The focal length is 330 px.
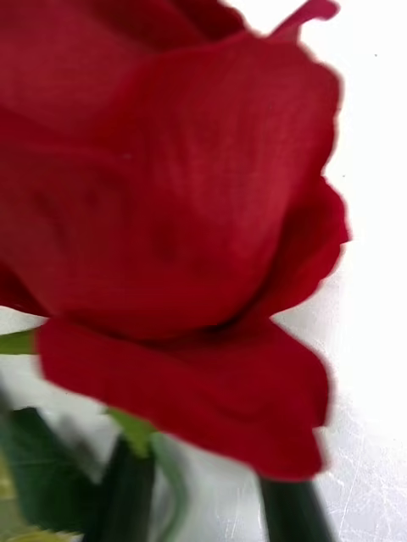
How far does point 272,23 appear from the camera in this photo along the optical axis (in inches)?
3.82

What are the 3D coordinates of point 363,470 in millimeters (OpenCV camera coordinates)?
(51, 61, 102)

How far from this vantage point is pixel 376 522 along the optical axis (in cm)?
10.2

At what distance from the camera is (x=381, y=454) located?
0.101 metres

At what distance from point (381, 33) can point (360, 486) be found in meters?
0.137

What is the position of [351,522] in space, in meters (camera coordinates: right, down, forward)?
(0.047, 0.078, 0.102)

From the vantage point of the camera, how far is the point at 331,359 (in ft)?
0.331

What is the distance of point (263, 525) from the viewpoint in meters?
0.103

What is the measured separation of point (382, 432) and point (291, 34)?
4.82 inches

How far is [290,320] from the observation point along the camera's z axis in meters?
0.100

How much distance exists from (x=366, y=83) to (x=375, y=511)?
13.0 cm

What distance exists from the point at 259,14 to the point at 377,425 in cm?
12.8

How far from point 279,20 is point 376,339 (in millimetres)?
99

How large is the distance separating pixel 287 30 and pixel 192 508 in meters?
0.148

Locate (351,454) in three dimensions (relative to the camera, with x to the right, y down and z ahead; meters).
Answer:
(0.047, 0.056, 0.101)

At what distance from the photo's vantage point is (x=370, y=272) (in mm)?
100

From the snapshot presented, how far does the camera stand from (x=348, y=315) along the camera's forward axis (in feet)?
0.329

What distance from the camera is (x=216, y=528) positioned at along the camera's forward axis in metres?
0.104
